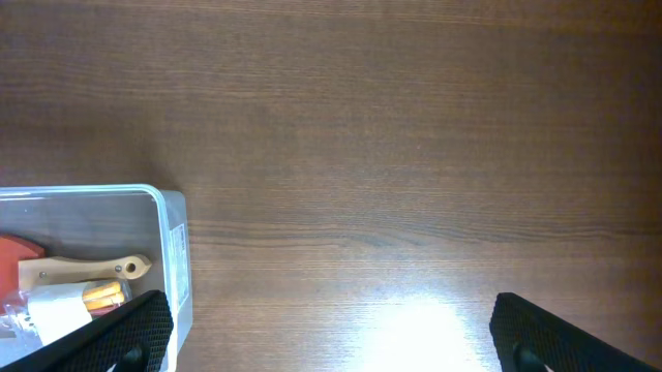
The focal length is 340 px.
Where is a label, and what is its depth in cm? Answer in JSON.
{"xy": [178, 247], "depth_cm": 33.5}
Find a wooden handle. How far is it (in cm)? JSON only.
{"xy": [56, 270], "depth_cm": 35.7}
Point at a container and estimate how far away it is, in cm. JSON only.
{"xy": [109, 221], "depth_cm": 37.9}
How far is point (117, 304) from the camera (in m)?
0.352
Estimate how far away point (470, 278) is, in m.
0.430
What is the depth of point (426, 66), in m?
0.414
